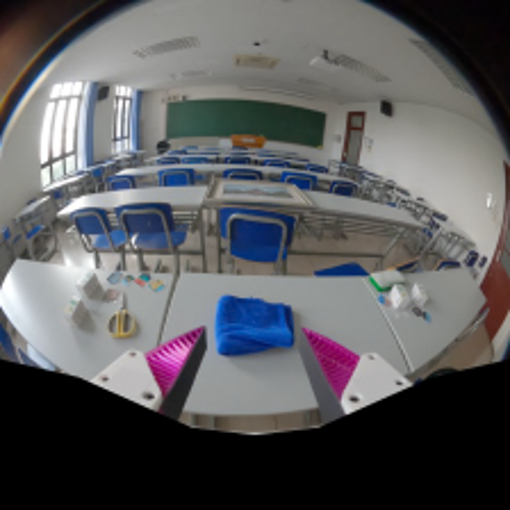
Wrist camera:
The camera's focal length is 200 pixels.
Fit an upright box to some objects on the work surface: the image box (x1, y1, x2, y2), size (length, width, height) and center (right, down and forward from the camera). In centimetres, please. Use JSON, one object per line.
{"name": "blue towel", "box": [216, 296, 294, 355], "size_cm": [16.9, 13.3, 4.9], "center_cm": [0.3, 15.4, 41.8]}

